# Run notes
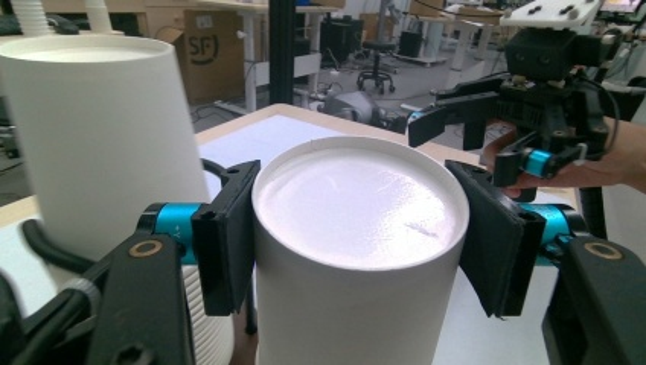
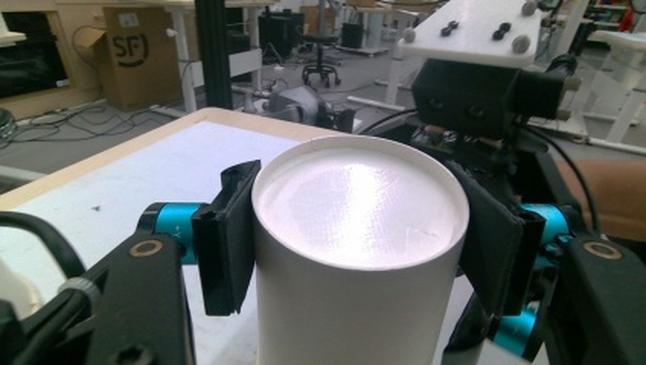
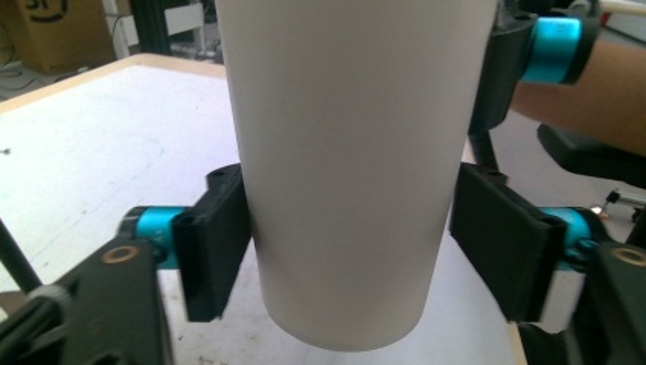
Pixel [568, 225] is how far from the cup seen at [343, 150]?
about 53 millimetres

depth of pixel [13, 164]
about 287 millimetres

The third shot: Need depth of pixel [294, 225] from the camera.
about 80 millimetres

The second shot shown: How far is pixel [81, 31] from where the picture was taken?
about 2152 millimetres

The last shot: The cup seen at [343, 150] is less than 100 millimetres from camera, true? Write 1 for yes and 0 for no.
1

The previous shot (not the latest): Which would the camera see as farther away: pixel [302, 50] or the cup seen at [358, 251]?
pixel [302, 50]

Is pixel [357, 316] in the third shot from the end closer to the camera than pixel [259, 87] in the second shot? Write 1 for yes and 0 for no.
1

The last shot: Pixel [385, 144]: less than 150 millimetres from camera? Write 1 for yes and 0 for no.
1

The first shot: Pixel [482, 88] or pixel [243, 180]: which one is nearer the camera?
pixel [243, 180]

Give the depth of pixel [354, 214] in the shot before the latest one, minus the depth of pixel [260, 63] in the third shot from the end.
-2099 millimetres

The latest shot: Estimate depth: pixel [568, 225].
about 73 millimetres

